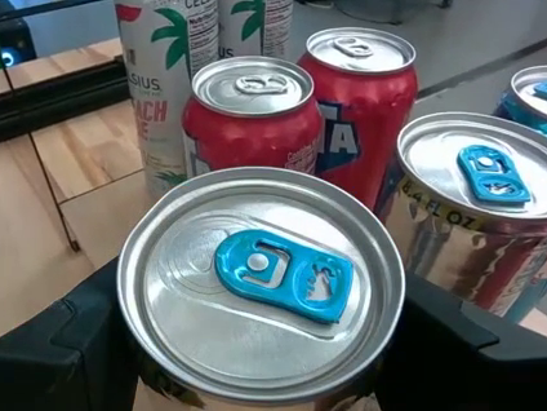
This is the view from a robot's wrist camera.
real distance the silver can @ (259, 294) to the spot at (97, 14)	135 in
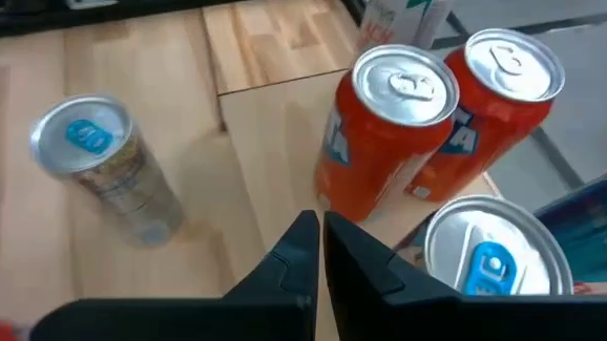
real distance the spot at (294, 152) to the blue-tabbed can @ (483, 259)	8 in
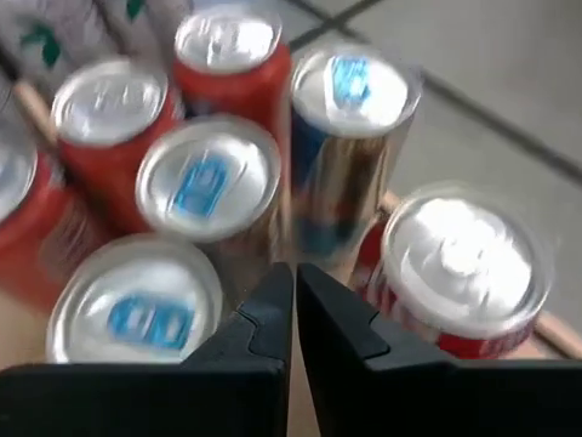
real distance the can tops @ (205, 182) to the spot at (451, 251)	4 in
